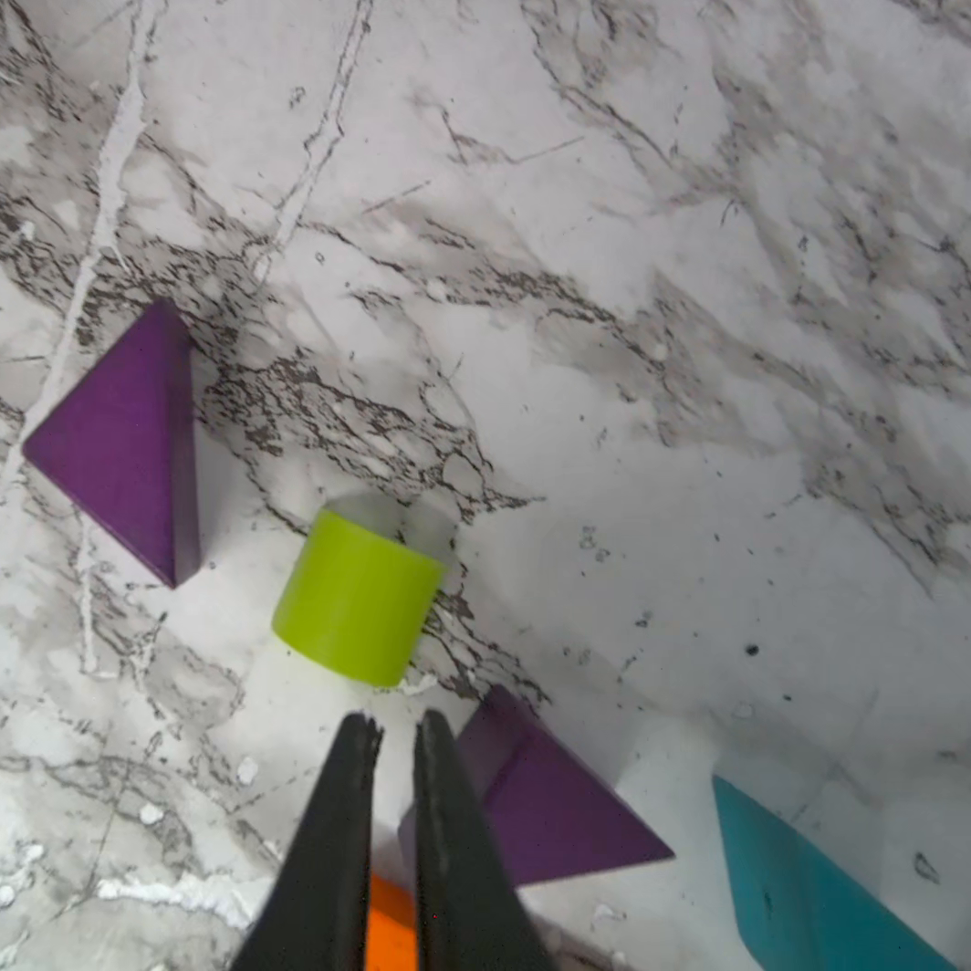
In which direction, rightward or leftward from the camera, would a sideways sweep of the lime-green cylinder at column 356, row 598 bring it into contact with the purple triangle?
Answer: Rightward.
Cutting away the image from the bottom up, is the lime-green cylinder at column 356, row 598 gone before the purple triangle?
Answer: No.
Looking from the bottom of the picture upward, is the lime-green cylinder at column 356, row 598 seen earlier than the purple triangle?
Answer: No.
If the image were flipped so that up becomes down, which side of the purple triangle would the lime-green cylinder at column 356, row 598 be on, left or right?
Answer: Left.
